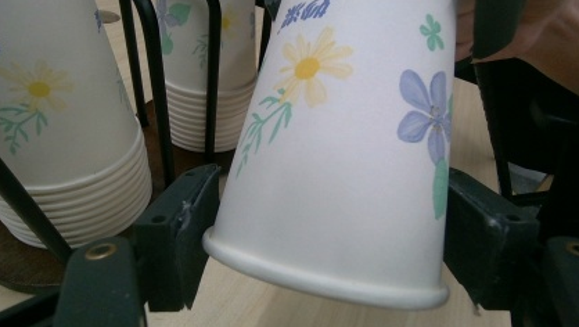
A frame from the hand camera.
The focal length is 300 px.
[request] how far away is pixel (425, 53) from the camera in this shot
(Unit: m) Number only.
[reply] 0.060
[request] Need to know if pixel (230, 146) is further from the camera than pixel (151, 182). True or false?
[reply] true
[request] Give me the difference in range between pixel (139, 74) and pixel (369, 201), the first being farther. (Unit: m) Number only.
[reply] 0.156
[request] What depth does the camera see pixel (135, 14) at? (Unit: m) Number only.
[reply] 0.386
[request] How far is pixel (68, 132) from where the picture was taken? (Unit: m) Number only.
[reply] 0.118
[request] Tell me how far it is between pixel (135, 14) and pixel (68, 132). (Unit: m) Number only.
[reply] 0.341
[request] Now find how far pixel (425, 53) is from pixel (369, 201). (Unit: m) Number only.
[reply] 0.033
